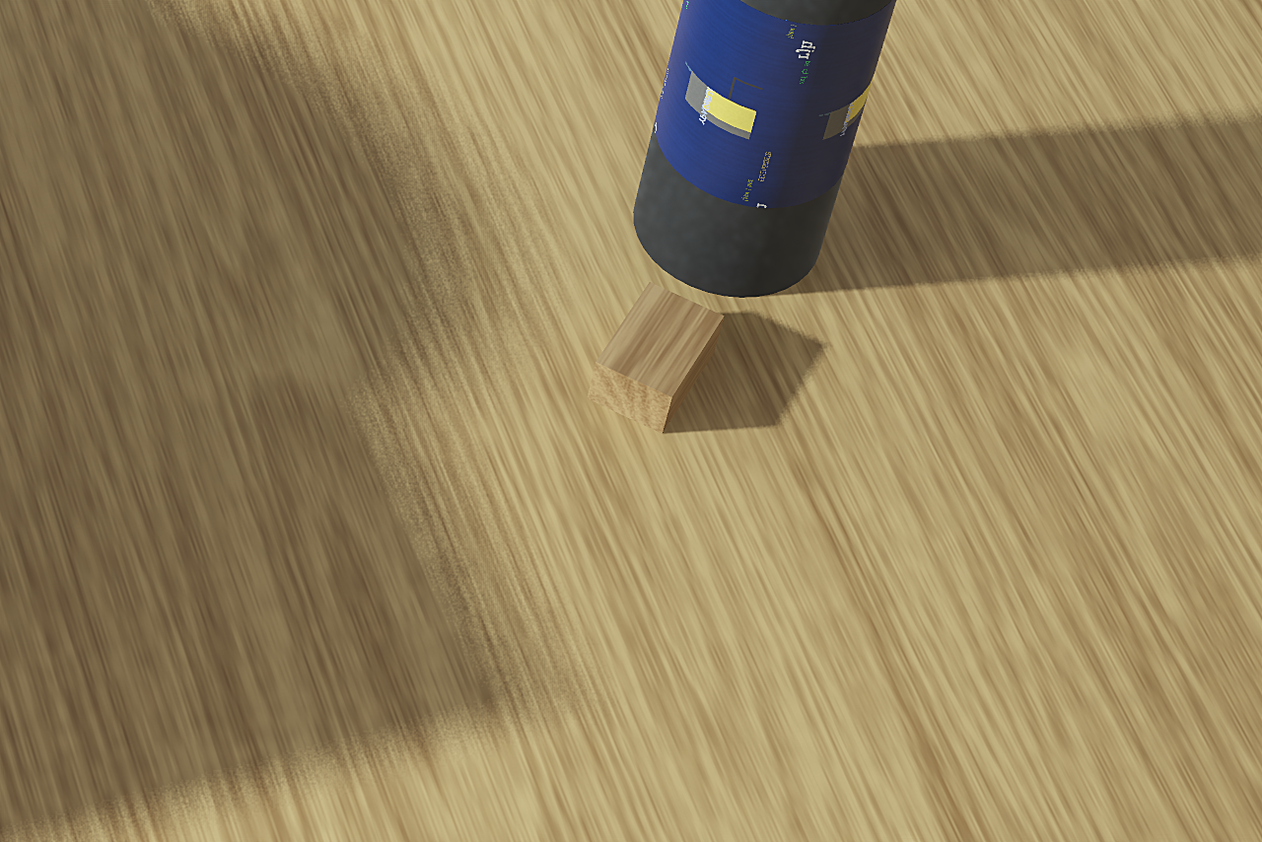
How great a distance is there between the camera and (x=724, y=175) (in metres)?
1.05

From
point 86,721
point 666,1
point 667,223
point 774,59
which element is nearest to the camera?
point 86,721

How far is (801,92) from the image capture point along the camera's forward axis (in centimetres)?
102.0

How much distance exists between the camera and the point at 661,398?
1035 millimetres

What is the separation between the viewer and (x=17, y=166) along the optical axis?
42.17 inches

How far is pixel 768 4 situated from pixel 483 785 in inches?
9.21

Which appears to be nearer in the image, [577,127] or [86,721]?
[86,721]

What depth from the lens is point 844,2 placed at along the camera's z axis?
1.00 m

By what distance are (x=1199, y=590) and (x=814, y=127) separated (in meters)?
0.18

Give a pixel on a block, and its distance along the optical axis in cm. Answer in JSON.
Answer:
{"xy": [655, 357], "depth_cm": 104.1}

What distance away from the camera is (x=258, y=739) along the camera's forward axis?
0.95 metres

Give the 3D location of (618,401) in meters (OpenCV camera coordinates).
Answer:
(-0.004, -0.006, 1.043)

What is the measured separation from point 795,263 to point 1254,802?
219 millimetres

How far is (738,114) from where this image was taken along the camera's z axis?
1.03 m

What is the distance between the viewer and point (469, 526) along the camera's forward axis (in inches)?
39.75

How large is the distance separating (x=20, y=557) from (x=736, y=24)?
0.25 metres

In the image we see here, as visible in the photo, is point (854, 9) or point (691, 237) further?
point (691, 237)

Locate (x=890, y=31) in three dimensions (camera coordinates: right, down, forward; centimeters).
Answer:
(8.7, -13.0, 117.8)
